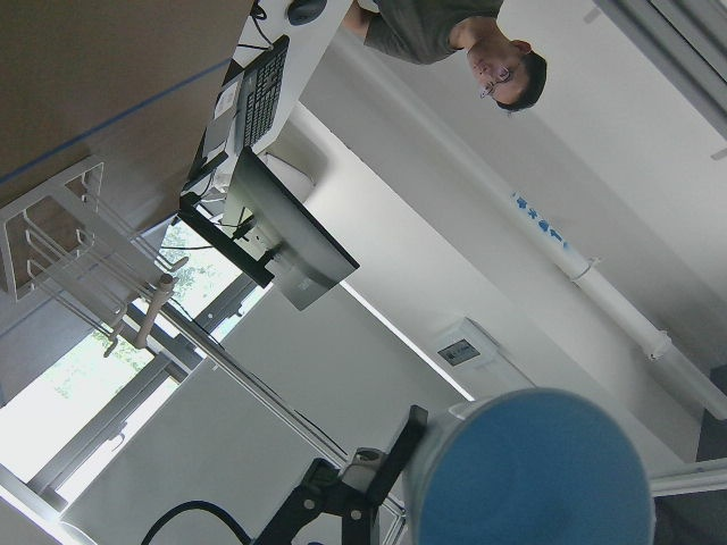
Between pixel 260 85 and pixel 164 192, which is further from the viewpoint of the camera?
pixel 260 85

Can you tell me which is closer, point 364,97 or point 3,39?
point 3,39

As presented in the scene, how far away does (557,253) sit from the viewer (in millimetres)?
2536

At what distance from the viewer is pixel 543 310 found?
98.48 inches

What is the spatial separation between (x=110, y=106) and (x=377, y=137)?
76.86 inches

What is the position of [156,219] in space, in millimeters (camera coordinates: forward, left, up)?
(1005, 395, 106)

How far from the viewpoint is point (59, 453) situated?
7.535ft

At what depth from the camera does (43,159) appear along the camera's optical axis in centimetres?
54.4

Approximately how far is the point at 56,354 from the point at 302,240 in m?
0.596

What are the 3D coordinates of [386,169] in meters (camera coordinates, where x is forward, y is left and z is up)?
(2.408, -0.104, 0.482)

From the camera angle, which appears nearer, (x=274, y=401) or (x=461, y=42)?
(x=274, y=401)

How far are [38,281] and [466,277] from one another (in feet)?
6.550

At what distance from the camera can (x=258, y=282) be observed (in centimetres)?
121.2

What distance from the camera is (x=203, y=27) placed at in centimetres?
60.9

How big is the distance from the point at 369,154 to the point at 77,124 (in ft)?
6.295

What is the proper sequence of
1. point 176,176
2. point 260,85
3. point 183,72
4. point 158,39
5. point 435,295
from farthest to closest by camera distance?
point 435,295, point 260,85, point 176,176, point 183,72, point 158,39

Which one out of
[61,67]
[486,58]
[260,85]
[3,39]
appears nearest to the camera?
[3,39]

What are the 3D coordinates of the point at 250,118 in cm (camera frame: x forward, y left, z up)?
(131.0, 28.2, 38.9)

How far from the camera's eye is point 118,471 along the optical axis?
2181 mm

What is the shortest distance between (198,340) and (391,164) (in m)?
1.410

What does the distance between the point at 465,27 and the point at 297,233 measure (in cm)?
103.2

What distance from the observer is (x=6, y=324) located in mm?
787

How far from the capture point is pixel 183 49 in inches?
24.06
